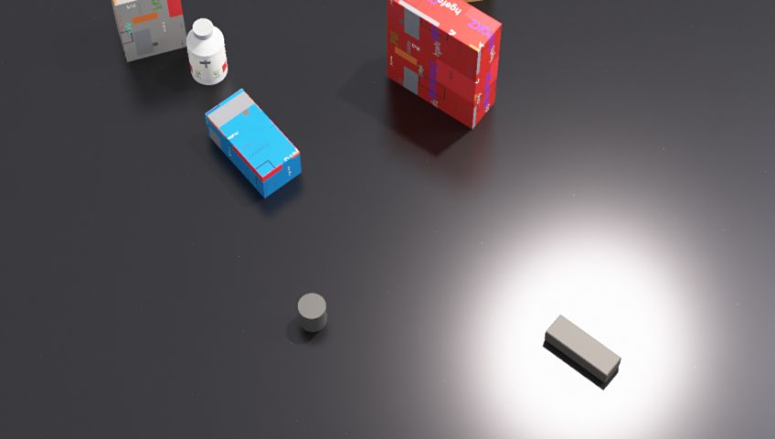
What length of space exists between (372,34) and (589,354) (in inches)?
24.87

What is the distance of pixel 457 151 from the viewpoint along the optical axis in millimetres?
2952

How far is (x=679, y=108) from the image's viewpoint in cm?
298.6

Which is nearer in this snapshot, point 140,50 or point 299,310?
point 299,310

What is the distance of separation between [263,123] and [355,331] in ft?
1.12

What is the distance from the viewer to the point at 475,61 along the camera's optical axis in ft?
9.20

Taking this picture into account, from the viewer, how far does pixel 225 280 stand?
285.3 cm

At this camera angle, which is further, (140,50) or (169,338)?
(140,50)

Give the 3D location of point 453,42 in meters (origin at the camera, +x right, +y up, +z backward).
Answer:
(0.094, 0.252, -2.800)

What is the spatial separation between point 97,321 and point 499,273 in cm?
58.4

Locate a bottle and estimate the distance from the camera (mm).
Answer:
(207, 53), 2931 mm

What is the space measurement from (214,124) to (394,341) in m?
0.42

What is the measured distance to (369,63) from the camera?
3.02 metres

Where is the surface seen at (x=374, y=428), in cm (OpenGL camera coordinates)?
(-1.9, -29.1, -274.7)

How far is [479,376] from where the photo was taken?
2.78 meters

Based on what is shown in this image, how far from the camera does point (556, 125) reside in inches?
117.03

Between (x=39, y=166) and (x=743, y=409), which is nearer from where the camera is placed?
(x=743, y=409)

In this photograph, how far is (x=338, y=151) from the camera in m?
2.95
